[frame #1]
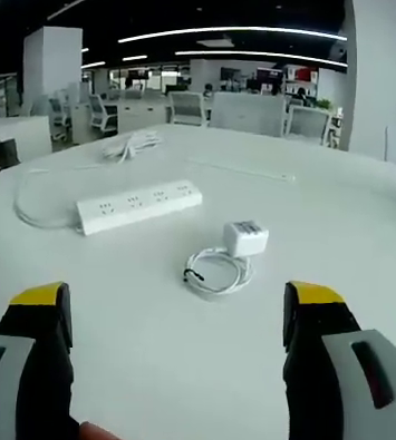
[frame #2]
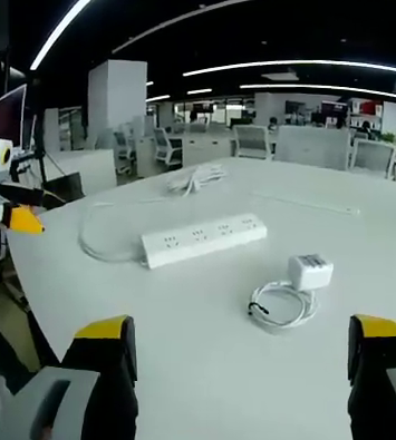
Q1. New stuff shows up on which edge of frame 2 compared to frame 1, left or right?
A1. Left.

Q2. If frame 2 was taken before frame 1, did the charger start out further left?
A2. No.

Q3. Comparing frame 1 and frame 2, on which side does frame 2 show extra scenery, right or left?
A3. Left.

